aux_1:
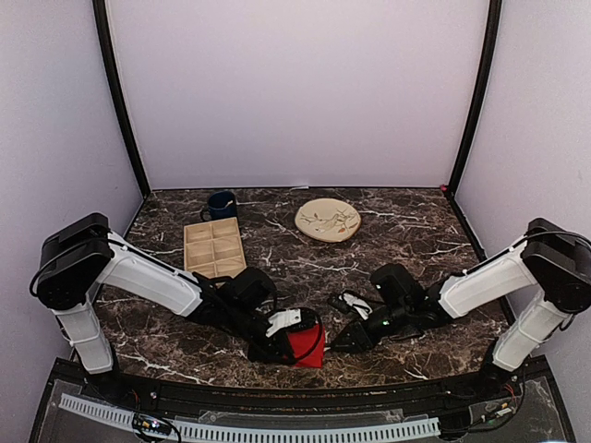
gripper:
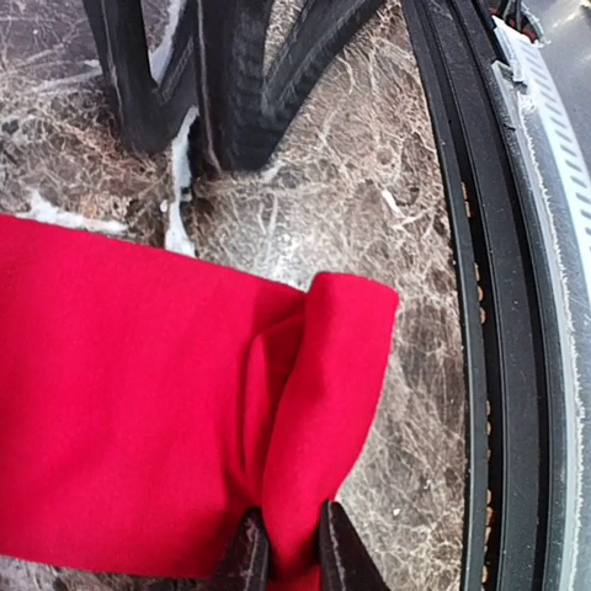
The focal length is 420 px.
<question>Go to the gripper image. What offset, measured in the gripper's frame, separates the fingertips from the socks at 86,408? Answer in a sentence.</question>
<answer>To touch the socks at 86,408, the robot must shift its gripper 46 millimetres to the left, 27 millimetres up and 6 millimetres forward.</answer>
